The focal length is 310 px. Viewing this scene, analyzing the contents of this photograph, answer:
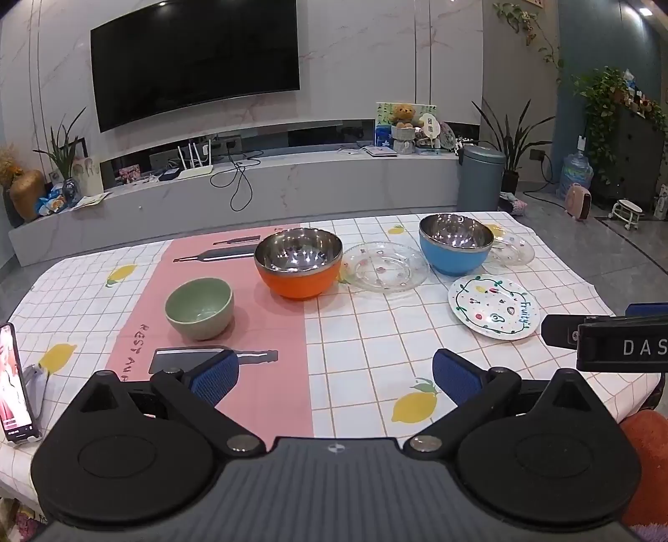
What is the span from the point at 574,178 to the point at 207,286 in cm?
261.3

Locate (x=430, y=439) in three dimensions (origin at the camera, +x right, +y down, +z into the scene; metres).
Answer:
(0.022, 0.037, 0.063)

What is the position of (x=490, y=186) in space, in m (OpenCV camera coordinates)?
(0.852, -0.501, 1.500)

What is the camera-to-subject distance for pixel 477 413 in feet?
0.229

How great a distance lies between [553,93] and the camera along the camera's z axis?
161.8 cm

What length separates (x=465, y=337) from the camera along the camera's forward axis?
1.258 feet

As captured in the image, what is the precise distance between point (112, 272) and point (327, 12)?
1.692 meters

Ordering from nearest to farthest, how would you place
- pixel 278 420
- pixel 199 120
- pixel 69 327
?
pixel 278 420, pixel 69 327, pixel 199 120

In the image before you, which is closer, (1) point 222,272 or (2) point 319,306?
(2) point 319,306

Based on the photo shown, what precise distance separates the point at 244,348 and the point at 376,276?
0.240m

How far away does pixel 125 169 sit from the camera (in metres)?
1.572

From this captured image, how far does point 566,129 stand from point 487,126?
2.854 ft

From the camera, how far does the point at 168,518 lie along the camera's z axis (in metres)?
0.037

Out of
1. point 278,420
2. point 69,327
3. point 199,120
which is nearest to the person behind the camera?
point 278,420

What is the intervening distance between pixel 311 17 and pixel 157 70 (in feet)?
2.923

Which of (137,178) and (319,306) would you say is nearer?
(319,306)

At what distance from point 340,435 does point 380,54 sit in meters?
1.886

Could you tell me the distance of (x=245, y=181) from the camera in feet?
4.981

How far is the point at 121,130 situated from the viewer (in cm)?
141.7

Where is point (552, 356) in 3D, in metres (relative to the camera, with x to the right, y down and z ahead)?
(0.294, 0.106, 0.336)

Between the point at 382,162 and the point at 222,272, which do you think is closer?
the point at 222,272

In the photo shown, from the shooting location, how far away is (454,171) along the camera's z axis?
1657mm

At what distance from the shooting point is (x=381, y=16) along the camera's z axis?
1308mm
